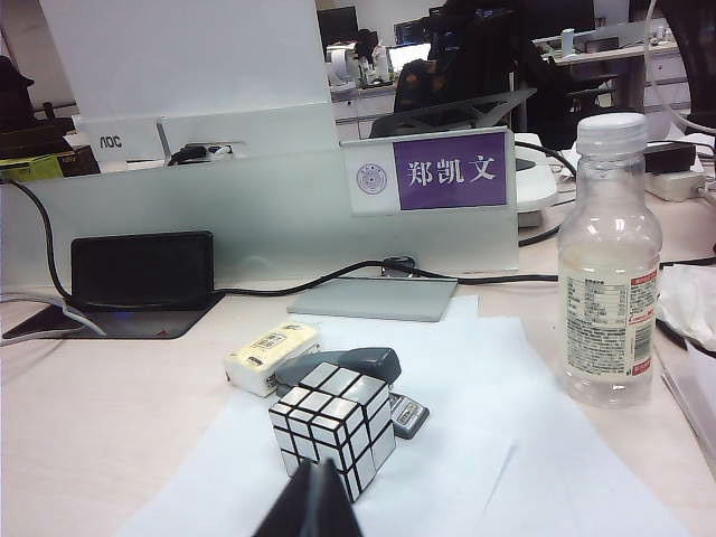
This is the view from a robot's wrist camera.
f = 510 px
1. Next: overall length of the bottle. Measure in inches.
~8.1 in.
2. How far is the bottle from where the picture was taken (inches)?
~13.1 in.
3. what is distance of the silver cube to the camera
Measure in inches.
~12.1 in.
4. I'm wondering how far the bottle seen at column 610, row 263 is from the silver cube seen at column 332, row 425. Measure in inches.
~8.1 in.
